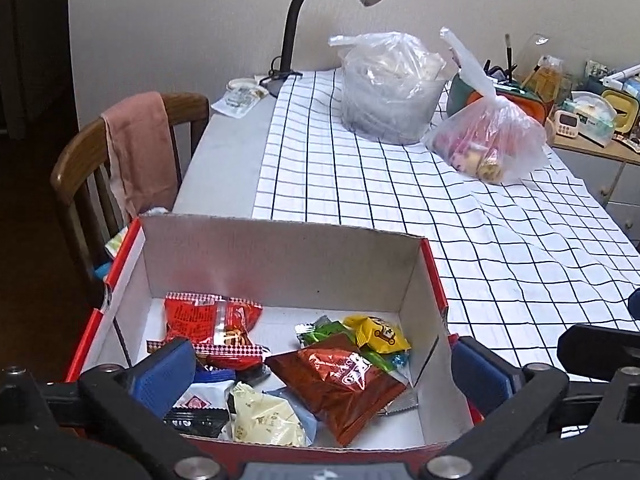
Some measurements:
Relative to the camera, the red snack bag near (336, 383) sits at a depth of 12 inches.
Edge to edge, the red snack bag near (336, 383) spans 3 inches.
